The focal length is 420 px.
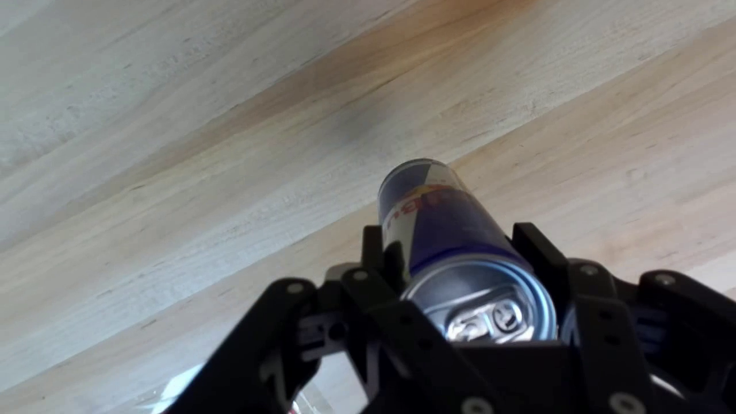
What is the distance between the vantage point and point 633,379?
3.00 inches

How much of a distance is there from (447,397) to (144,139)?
267 mm

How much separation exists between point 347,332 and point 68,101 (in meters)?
0.252

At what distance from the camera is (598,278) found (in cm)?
12.3

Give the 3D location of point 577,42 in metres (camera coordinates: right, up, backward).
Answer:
(0.126, 0.102, -0.260)

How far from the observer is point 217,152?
10.91 inches

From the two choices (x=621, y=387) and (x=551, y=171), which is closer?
(x=621, y=387)

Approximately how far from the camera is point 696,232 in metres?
0.310

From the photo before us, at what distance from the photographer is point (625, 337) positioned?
0.091m

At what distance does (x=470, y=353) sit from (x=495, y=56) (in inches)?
8.50

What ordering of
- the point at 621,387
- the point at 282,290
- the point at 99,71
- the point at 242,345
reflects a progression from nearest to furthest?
the point at 621,387
the point at 242,345
the point at 282,290
the point at 99,71

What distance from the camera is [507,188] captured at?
0.292 m

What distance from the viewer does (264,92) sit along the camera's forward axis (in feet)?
0.868

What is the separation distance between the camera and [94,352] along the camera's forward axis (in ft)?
1.088

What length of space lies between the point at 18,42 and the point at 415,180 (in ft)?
0.826

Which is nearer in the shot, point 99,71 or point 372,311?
point 372,311

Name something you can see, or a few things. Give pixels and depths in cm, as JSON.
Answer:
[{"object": "can", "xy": [454, 224], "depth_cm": 14.0}]

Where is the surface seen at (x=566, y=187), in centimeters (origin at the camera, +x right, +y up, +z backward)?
(13.6, 1.4, -29.4)
